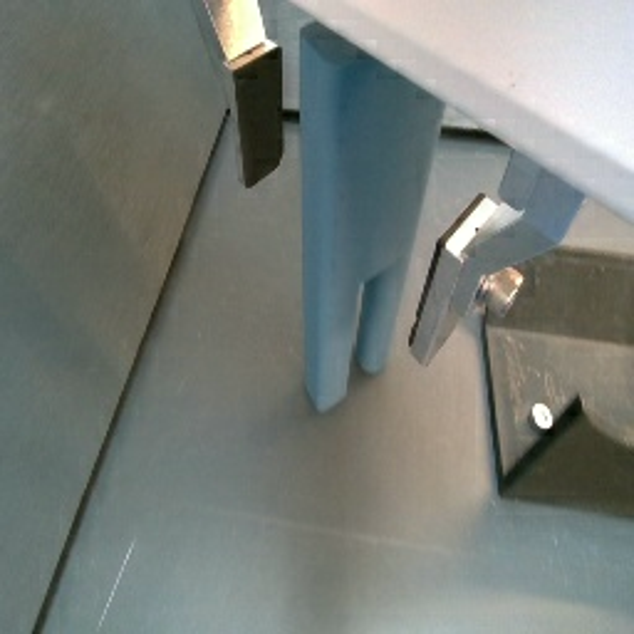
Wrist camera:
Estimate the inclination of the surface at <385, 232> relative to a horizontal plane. 89 degrees
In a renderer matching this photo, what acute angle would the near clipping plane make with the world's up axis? 54 degrees
